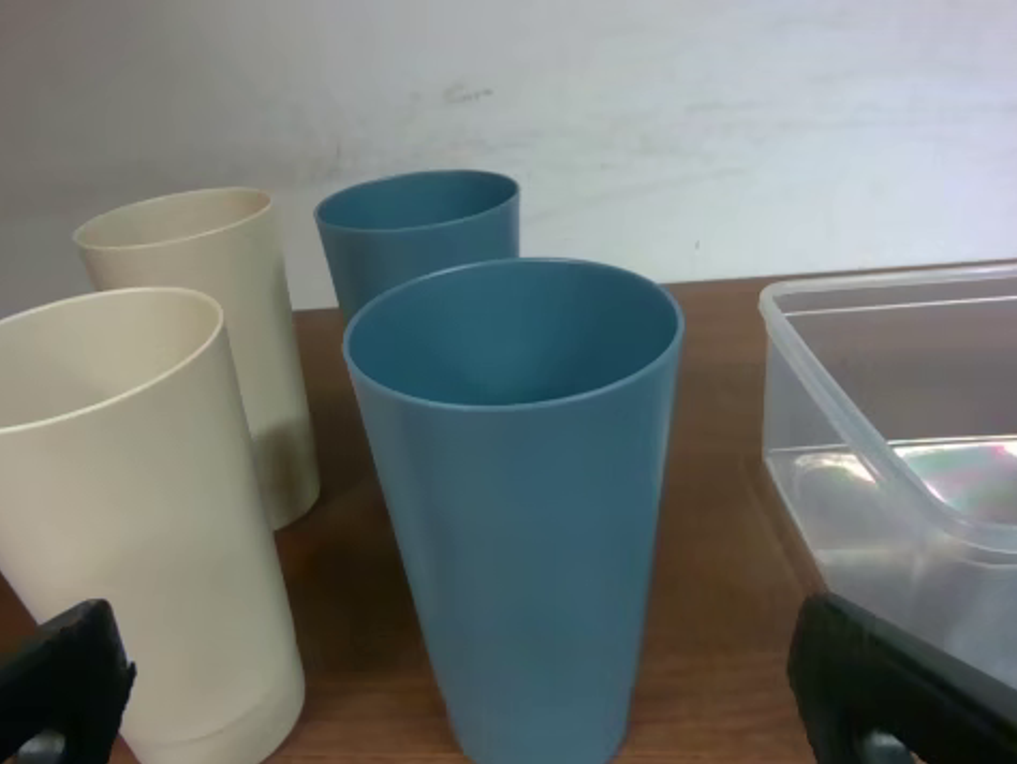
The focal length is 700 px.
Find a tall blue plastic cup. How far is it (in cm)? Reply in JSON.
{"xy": [513, 353], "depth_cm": 24.1}
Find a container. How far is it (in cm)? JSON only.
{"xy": [957, 389], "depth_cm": 36.4}
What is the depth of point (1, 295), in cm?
65.8
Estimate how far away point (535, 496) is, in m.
0.168
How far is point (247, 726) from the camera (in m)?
0.251
